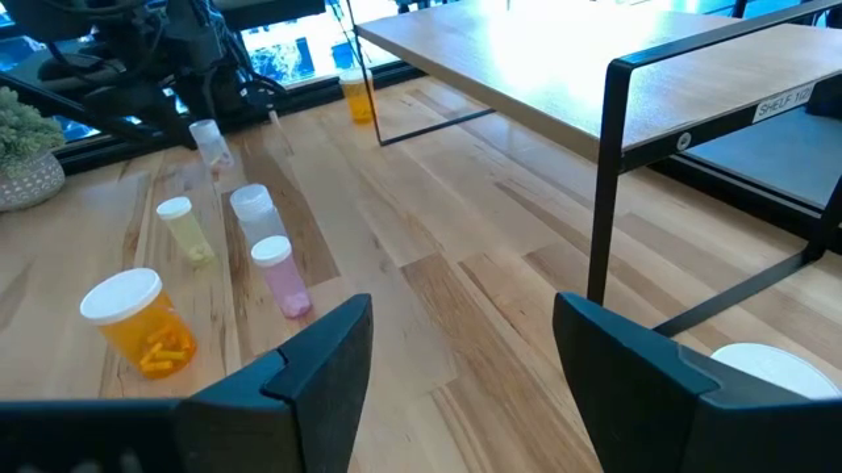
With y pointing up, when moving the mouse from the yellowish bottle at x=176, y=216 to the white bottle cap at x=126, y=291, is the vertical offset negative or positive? negative
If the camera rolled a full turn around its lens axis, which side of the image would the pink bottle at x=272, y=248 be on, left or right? left
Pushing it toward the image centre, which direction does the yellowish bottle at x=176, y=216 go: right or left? right
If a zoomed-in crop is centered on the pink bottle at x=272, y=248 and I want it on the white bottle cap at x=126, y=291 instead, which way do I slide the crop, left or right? left
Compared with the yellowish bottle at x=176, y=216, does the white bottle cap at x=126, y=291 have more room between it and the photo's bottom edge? no
